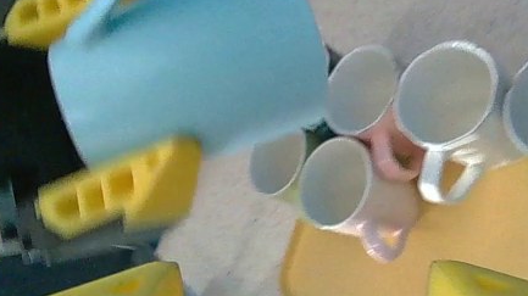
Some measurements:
Would getting the light blue mug near (210,55) to the white mug near (448,96) involve moving it closer to the camera or farther from the camera? farther
Depth from the camera, the light blue mug near (210,55) as reference: is the yellow tray near (490,236) closer or farther? farther
Assuming the camera doesn't move, which way should the yellow tray near (490,236) be pushed sideways so it sits in the horizontal centre of the image? left
The light blue mug near (210,55) is fixed in place; which horizontal direction should the white mug near (448,96) be shifted to reach it? left
